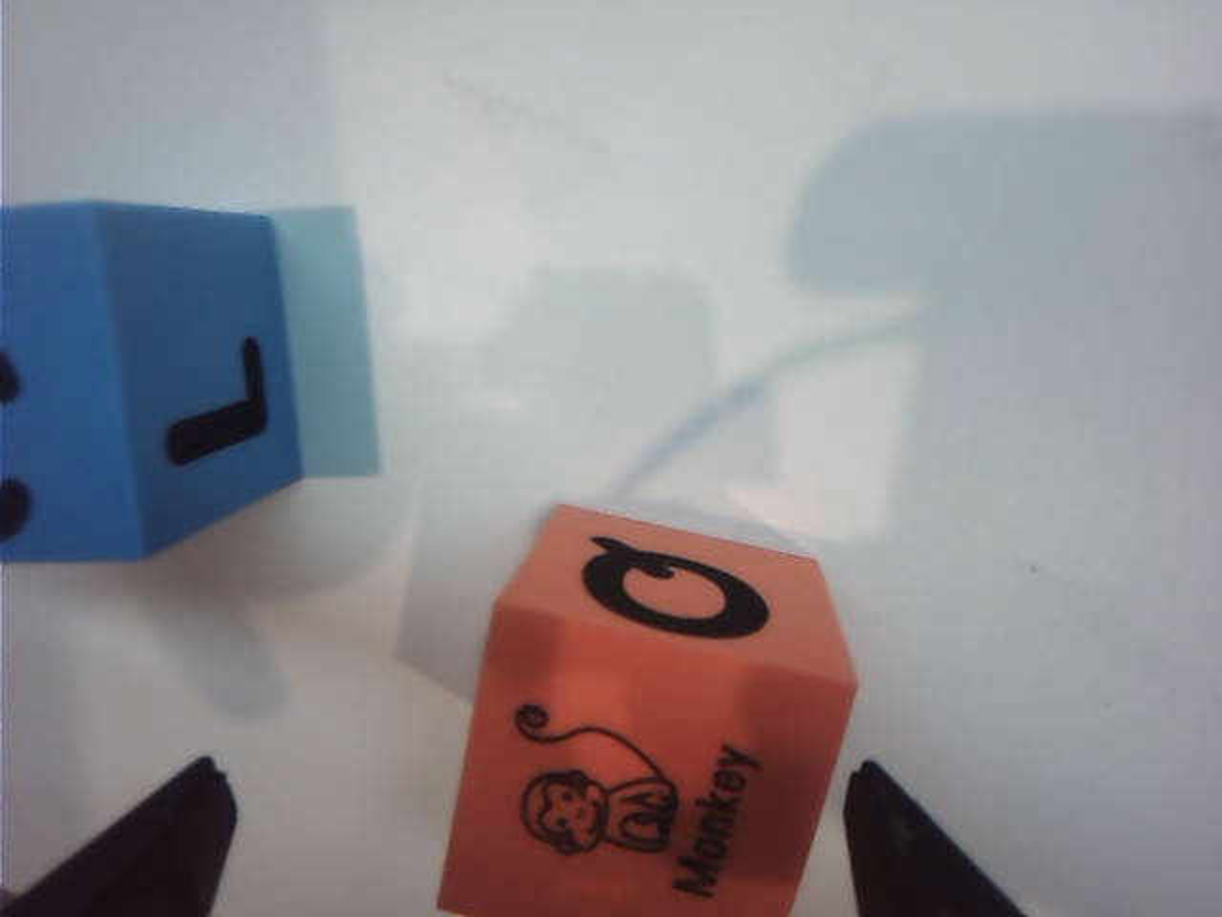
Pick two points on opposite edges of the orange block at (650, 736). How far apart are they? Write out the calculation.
True size ≈ 4.9 cm
Opposite edges: (477, 702), (831, 773)
Size in pixels = √((831 − 477)² + (773 − 702)²) = 361 px
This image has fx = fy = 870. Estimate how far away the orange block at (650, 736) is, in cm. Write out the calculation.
Depth = focal length × true size / size in pixels = 870 × 4.9 / 361 = 11.8 cm
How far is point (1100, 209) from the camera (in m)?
0.14
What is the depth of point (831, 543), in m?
0.16
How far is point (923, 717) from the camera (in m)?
0.17
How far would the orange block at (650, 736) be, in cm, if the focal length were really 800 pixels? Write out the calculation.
Depth = focal length × true size / size in pixels = 800 × 4.9 / 361 = 10.9 cm
